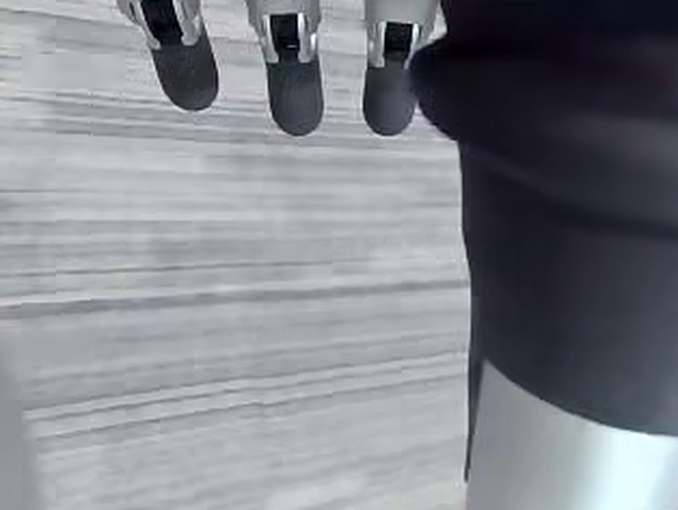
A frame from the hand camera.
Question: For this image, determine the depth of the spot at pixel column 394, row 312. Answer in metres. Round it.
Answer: approx. 0.64 m

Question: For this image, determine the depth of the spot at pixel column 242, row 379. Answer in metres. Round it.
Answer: approx. 0.57 m

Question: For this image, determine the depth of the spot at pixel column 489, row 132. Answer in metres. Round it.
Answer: approx. 0.06 m

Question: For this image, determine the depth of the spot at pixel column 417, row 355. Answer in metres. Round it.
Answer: approx. 0.64 m

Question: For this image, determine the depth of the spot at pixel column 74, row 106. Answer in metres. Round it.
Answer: approx. 0.52 m

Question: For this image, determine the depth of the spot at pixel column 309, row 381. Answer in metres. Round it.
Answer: approx. 0.59 m

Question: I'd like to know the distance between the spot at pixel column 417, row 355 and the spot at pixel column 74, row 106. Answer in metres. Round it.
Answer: approx. 0.37 m

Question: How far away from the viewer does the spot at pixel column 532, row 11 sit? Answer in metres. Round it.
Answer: approx. 0.06 m

